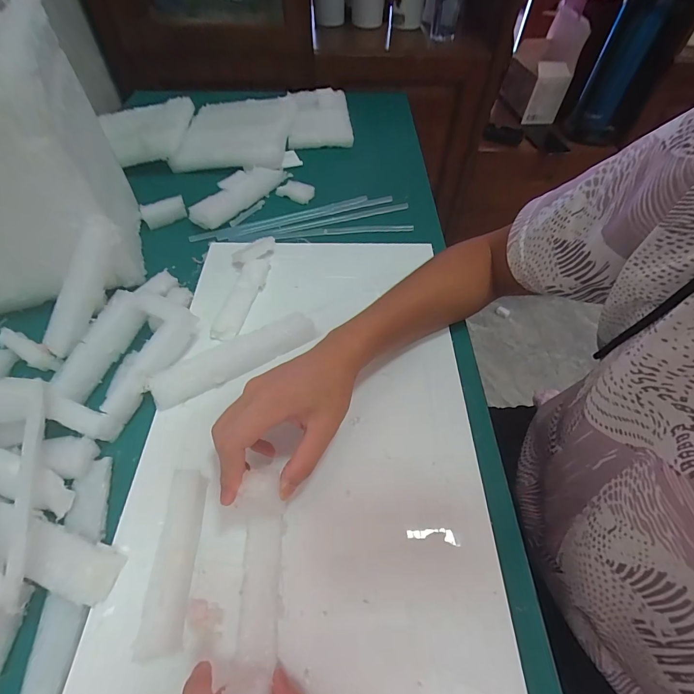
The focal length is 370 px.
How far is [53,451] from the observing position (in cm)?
31.4

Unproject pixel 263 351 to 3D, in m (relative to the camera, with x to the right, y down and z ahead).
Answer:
(-0.087, 0.004, 0.384)

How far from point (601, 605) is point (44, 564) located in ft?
1.316

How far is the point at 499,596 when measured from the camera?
0.272m

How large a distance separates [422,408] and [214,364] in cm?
21.0

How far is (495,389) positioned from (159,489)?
3.871 ft

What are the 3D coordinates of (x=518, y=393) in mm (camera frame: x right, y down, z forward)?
(585, 160, 1268)

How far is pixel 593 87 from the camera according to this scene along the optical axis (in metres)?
0.956

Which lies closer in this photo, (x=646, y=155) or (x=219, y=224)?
(x=646, y=155)

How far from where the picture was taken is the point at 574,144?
101.3cm

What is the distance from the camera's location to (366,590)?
27.5 centimetres

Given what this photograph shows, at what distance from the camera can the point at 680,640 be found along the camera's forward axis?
0.220 meters

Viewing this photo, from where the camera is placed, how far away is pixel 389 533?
0.298 m

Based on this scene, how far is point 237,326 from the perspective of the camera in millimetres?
413

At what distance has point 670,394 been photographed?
0.722ft

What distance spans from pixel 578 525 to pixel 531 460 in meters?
0.133

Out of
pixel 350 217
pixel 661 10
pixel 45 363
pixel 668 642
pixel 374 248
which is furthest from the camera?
pixel 661 10

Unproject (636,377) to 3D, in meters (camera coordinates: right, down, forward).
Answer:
(0.182, 0.019, 0.233)

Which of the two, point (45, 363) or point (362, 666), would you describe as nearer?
point (362, 666)

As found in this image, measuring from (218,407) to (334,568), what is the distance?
0.179 meters

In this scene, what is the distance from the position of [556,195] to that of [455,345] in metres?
0.172

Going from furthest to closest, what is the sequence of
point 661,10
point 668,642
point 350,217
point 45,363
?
1. point 661,10
2. point 350,217
3. point 45,363
4. point 668,642

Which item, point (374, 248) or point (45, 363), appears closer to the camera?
point (45, 363)
